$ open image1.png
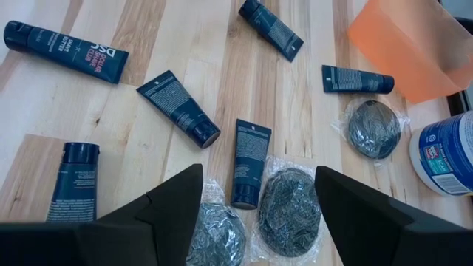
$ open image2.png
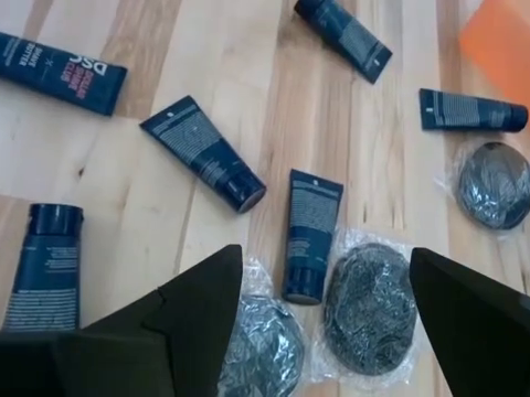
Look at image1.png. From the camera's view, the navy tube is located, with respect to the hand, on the left.
